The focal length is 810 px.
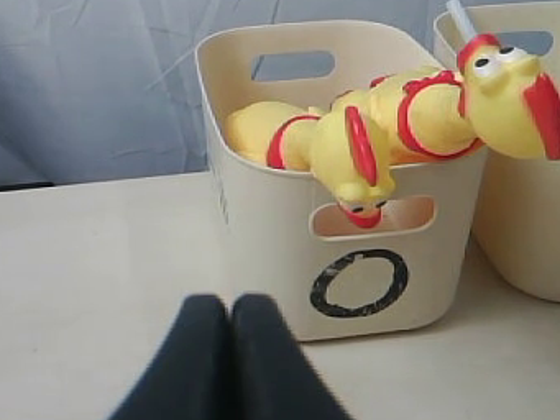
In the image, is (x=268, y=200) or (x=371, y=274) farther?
(x=371, y=274)

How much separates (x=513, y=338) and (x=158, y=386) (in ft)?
1.714

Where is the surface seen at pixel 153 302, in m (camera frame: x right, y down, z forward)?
(-0.093, 0.068, 0.600)

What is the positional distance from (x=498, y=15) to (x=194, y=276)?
0.370m

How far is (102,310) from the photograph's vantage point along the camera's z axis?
1.935ft

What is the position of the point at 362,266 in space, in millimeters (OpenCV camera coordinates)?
(52, 36, 527)

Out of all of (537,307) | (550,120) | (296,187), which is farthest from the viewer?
(537,307)

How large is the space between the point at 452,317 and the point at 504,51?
0.299 m

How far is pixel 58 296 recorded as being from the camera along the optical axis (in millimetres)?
602

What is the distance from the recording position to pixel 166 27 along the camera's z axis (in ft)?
2.704

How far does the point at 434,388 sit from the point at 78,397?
0.745ft

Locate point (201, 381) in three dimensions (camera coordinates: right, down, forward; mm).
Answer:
(-9, 19, 92)

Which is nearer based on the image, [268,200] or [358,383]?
[268,200]

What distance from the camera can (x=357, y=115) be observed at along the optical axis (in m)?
0.368

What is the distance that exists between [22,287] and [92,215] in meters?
0.103

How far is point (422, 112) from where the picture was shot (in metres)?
0.455

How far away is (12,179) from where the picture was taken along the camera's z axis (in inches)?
40.39

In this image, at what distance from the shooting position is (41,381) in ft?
1.747

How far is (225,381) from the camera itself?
0.097m

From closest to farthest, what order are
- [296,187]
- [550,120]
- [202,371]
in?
[202,371] < [550,120] < [296,187]

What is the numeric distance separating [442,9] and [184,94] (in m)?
0.292

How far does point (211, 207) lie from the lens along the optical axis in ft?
2.316

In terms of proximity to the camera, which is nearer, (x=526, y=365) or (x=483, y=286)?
(x=526, y=365)
